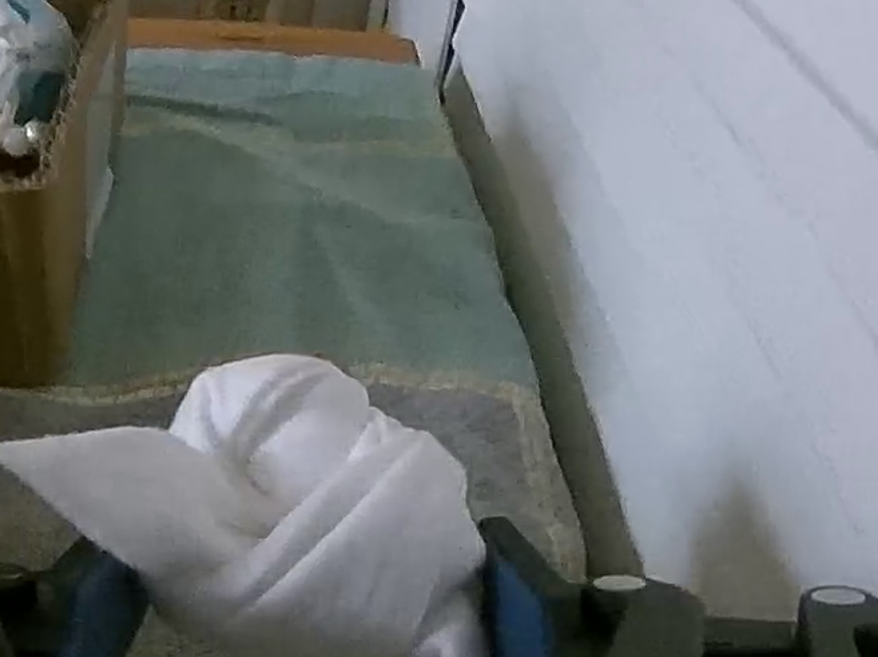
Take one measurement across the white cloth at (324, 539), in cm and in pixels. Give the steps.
Real size ≈ 3.6 cm
Edge pixels: (234, 651), (413, 430)
Size in the image = √((413 - 234)² + (651 - 430)²) = 284 px
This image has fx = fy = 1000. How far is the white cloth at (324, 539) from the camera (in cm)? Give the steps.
Distance from the camera = focal length × real size / size in the image = 1000 × 3.6 / 284 = 12.7 cm
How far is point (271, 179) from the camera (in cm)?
32.1
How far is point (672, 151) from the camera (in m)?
0.232
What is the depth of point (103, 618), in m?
0.105
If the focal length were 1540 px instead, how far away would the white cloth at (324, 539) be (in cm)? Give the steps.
Distance from the camera = focal length × real size / size in the image = 1540 × 3.6 / 284 = 19.5 cm
